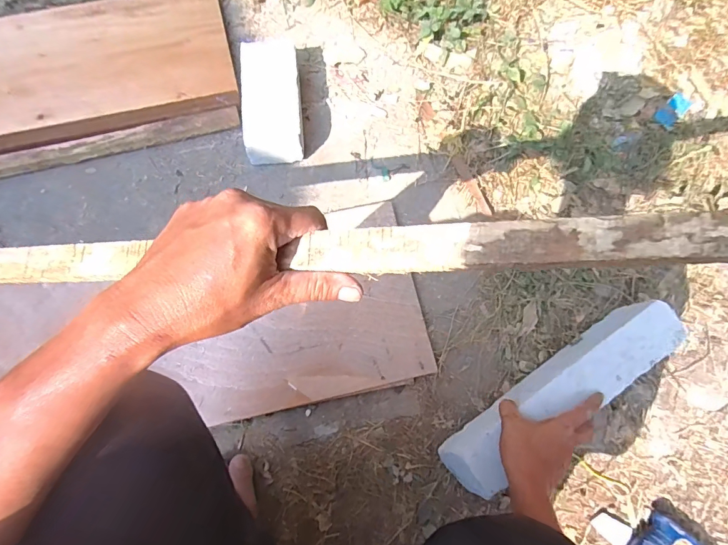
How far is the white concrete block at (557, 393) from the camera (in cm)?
58.9
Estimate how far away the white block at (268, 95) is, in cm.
72.8
